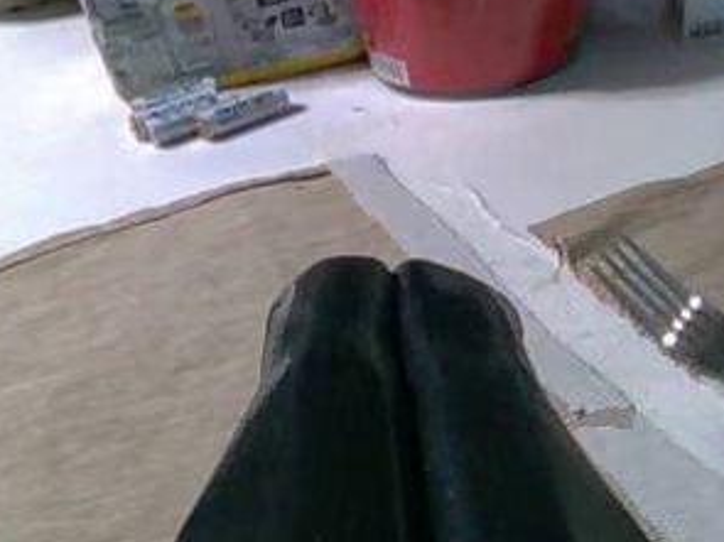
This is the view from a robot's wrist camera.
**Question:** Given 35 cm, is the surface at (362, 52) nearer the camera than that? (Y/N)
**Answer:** N

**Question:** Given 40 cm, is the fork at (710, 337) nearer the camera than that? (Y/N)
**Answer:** Y

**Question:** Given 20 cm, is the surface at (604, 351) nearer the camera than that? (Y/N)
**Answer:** N

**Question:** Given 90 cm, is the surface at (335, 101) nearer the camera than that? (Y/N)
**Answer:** Y

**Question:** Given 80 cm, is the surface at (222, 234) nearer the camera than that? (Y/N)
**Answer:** Y

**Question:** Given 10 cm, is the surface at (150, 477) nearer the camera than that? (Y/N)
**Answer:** N

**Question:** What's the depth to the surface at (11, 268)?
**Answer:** roughly 39.2 cm

